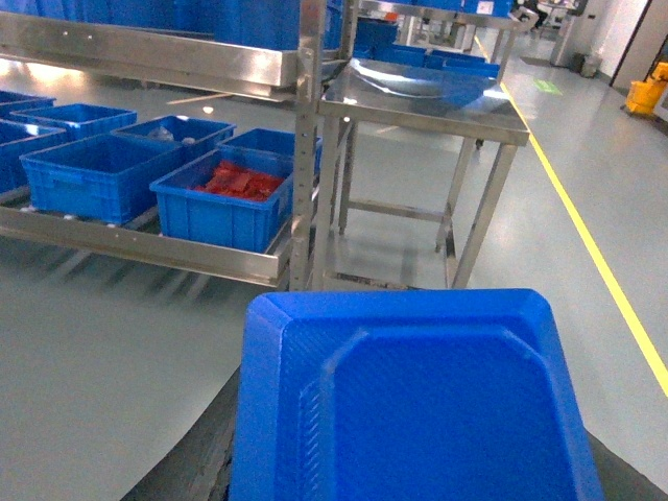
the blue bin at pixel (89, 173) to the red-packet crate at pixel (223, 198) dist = 42.6 cm
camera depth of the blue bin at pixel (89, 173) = 122.6 cm
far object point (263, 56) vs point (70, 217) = point (70, 217)
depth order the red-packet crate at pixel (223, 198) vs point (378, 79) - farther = point (378, 79)
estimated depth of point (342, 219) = 197.3 cm
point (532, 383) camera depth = 6.2 cm
